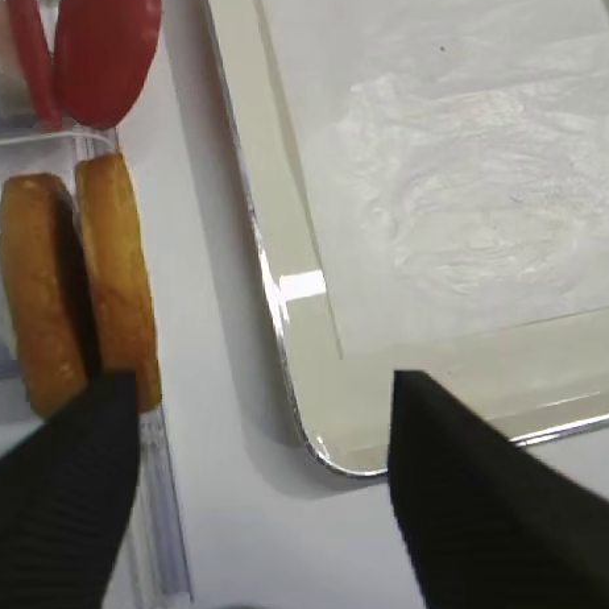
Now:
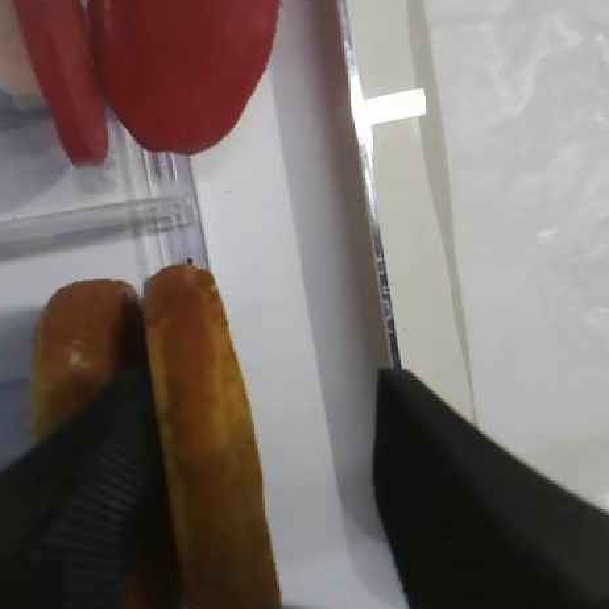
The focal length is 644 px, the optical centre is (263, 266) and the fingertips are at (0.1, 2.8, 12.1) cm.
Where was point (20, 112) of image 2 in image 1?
[3, 121]
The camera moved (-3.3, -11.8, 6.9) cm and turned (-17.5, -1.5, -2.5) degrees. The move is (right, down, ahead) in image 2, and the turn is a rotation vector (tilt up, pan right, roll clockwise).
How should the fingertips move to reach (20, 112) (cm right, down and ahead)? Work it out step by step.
Same point in image 1: (3, 121)
Lens distortion: small
Corrected for the turn = (3, 121) rotated by (17.5, 1.5, 2.5) degrees = (2, -119)
Shift in y = -119 - 112 = -231 px
Pixels from centre = -119 - 266 = -385 px
Depth = (focal length * move down - pixels from centre * move ahead) / shift = (644 * (-11.8) - (-385) * 6.9) / (-231) = (-7599.2 - (-2656.5)) / (-231) = -4942.7 / (-231) = 21.4 cm
Right of the camera = (x - centre x) * depth / focal length = (20 - 263) * 21.4 / 644 = -8.1 cm
Down from the camera = (y - centre y) * depth / focal length = (112 - 266) * 21.4 / 644 = -5.1 cm
Offset = (right, down, depth) - fingertips = (-8.1, -5.1, 21.4) - (0.1, 2.8, 12.1) = (-8.2, -7.9, 9.3) cm
Between the fingers? no
